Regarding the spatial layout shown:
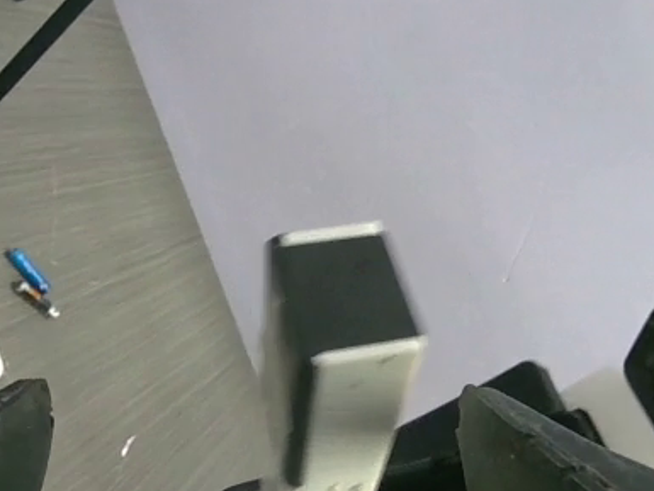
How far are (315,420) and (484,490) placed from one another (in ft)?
0.107

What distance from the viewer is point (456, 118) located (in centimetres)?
81.4

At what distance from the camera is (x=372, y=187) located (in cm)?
84.4

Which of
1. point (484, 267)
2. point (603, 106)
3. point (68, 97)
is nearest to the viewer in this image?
point (68, 97)

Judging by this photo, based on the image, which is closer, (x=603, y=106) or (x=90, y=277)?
(x=90, y=277)

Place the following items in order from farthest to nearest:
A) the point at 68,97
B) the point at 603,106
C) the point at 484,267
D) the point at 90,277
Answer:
the point at 484,267 → the point at 603,106 → the point at 68,97 → the point at 90,277

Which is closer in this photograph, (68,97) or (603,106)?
(68,97)

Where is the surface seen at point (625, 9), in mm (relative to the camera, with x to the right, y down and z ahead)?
(290, -229, 761)

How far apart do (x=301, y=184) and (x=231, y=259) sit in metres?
0.124

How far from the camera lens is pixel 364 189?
846 millimetres

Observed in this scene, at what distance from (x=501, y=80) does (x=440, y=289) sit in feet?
0.763

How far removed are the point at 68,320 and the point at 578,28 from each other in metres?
0.571

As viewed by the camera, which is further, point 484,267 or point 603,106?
point 484,267

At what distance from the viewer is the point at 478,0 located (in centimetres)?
79.1

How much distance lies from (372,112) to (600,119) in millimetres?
234

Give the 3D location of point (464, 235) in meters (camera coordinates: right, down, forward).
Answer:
(0.150, -0.010, 0.831)

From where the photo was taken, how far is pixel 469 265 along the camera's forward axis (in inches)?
32.89

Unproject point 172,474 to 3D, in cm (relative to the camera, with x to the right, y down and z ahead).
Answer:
(-14.3, 21.1, 65.4)

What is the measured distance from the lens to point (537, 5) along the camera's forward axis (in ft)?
2.558

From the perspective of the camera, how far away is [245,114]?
862 mm

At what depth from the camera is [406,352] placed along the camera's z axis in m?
0.125

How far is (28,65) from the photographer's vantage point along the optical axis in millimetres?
501
